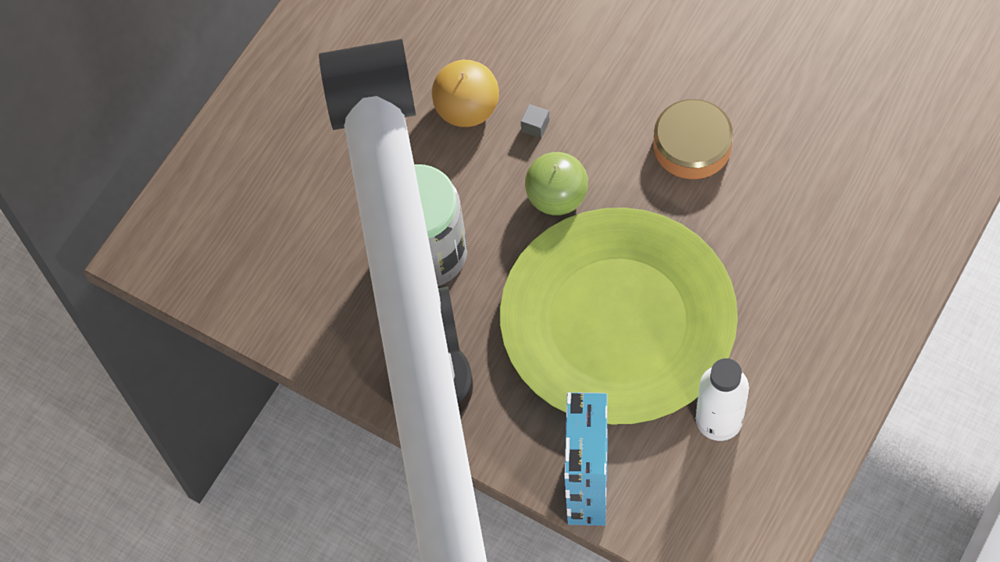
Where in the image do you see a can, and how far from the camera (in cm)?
[693,139], 199.5 cm

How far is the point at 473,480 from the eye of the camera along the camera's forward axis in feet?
6.184

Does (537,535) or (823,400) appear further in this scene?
(537,535)

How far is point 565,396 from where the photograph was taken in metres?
1.899

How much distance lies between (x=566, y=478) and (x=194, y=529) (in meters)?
1.177

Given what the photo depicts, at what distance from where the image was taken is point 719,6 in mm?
2105

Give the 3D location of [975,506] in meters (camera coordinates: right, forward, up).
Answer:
(0.696, 2.720, -0.331)

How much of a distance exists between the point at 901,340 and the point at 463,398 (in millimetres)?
457

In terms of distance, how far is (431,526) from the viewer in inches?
54.78

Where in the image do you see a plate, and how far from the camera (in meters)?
(618, 312), 1.948 meters

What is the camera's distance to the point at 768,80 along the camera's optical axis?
6.763ft

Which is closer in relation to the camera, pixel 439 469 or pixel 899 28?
pixel 439 469

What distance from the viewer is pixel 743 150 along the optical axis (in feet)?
6.647

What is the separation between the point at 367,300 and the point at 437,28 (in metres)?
0.345

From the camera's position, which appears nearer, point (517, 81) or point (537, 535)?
point (517, 81)

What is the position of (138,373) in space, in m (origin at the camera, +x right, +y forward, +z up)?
(-0.462, 2.375, -0.118)

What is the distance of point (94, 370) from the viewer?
9.473 ft

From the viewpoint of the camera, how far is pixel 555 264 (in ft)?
6.458

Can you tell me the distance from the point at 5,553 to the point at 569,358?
47.68 inches
